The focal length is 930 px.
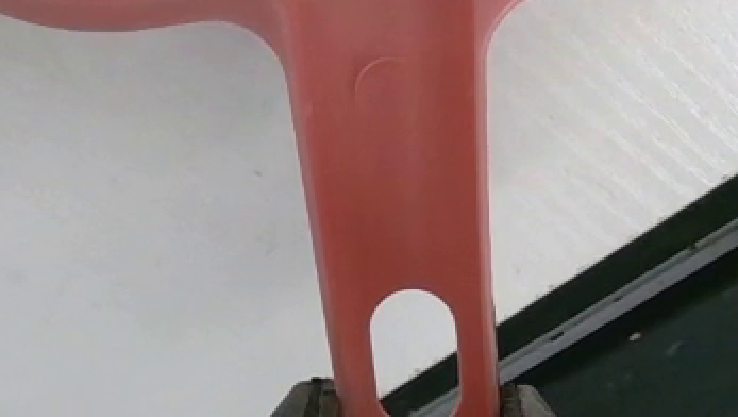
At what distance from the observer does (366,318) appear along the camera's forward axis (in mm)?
133

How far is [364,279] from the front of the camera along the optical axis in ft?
0.43

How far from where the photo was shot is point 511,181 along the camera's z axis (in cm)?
21.7

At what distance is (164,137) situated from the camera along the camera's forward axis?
0.21 metres

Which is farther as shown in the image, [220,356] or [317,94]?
[220,356]

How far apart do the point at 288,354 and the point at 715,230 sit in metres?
0.12

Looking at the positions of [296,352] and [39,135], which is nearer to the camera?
[39,135]

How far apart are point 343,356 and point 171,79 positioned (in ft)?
0.29

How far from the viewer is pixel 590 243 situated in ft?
0.76

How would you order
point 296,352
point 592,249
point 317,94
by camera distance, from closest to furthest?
point 317,94
point 592,249
point 296,352

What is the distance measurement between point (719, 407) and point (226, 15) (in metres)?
0.22

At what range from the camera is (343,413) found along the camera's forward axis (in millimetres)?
131

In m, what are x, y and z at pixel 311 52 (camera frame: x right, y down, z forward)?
(-0.007, -0.020, 0.125)

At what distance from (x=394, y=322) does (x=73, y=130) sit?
0.319ft

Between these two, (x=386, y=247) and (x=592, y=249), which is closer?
(x=386, y=247)

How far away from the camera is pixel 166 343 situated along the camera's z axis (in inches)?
10.22

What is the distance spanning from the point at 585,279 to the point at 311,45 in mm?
141

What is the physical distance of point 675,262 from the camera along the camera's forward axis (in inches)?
9.51

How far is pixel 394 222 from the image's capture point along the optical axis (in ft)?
0.42

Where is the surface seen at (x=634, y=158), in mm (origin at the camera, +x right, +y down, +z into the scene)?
(62, -11, 211)

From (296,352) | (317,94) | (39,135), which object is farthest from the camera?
(296,352)

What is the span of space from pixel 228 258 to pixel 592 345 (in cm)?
10.8

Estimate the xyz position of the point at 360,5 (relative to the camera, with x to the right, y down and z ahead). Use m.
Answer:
(-0.001, -0.026, 0.123)
